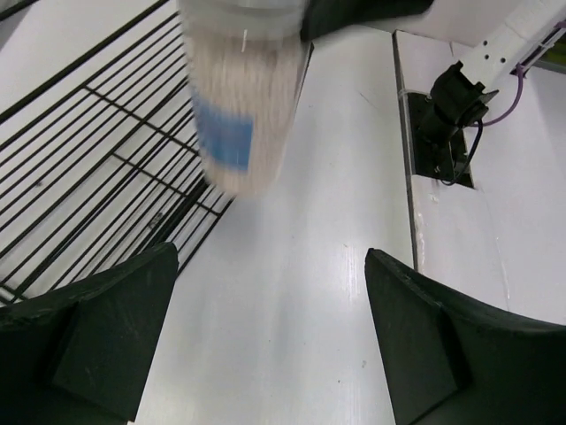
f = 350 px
the rack at x=103, y=181 distance (gripper tips) (cm): 43
